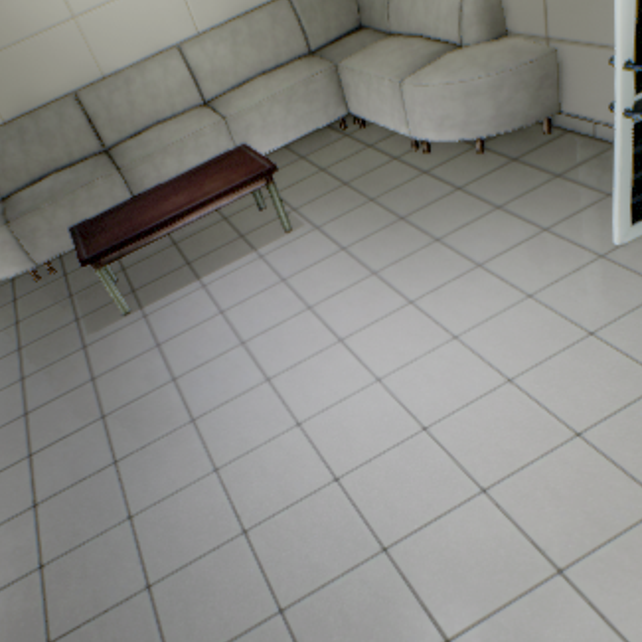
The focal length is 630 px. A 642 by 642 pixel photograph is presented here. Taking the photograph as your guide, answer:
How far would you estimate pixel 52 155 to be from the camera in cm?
638

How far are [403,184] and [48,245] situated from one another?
323 centimetres

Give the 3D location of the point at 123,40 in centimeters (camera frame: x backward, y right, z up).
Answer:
(-653, -181, 249)

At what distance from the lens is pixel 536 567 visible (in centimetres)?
225

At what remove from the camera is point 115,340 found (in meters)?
4.77

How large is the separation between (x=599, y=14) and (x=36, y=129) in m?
4.79

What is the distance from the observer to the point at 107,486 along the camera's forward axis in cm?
344

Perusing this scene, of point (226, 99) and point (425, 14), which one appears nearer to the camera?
point (425, 14)

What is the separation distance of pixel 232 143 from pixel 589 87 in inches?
123

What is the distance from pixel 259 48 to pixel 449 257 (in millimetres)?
3616

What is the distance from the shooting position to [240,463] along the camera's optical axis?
128 inches

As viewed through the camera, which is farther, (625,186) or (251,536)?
(625,186)

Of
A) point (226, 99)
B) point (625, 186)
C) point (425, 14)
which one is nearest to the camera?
point (625, 186)

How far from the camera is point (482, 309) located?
12.1ft

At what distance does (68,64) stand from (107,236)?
233cm

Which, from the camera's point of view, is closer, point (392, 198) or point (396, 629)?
point (396, 629)

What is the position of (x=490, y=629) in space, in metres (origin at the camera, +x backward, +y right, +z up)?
(-2.10, 0.62, -1.12)

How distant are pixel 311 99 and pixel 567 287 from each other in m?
3.73

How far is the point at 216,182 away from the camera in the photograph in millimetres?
5127

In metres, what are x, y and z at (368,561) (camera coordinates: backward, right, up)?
(-2.51, 0.20, -1.02)

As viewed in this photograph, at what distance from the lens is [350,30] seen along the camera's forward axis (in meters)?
7.03

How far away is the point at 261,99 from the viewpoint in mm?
6335

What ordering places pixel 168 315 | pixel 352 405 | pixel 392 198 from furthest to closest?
pixel 392 198
pixel 168 315
pixel 352 405
